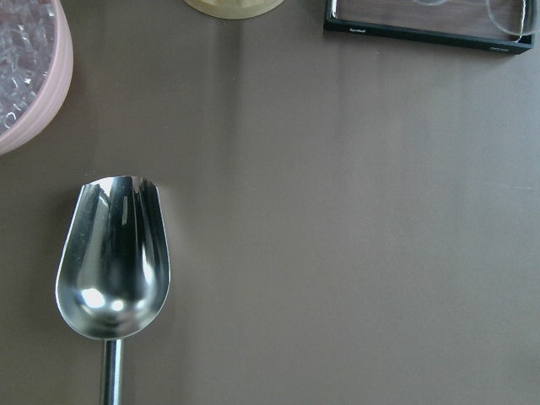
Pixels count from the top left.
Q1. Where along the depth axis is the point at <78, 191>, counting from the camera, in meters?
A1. ~0.380 m

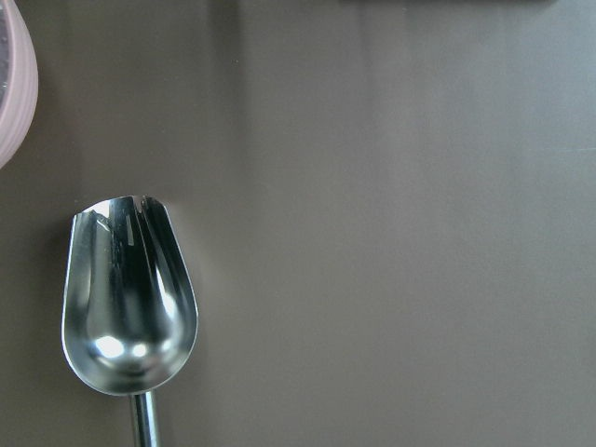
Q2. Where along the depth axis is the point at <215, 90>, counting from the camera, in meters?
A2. ~0.355 m

